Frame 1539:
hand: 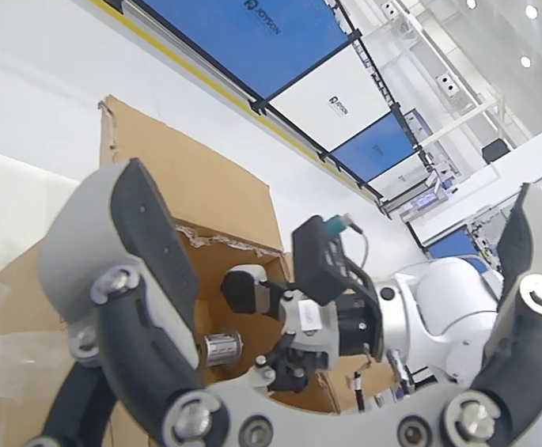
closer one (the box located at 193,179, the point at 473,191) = The box located at 193,179
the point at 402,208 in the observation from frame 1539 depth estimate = 7.00 metres
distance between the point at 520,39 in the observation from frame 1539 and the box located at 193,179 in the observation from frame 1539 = 10.14 metres
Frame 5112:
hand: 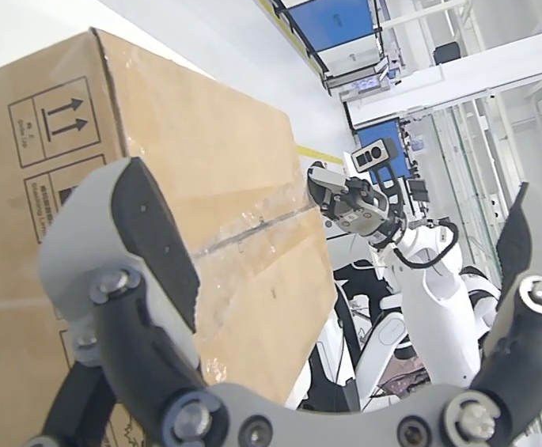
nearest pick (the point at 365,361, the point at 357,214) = The point at 357,214
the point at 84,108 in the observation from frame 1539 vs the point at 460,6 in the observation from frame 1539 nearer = The point at 84,108 in the observation from frame 1539
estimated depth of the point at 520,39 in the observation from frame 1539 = 7.54 metres
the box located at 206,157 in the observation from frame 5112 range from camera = 0.25 metres
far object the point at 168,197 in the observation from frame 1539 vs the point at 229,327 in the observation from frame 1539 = The point at 229,327 in the observation from frame 1539
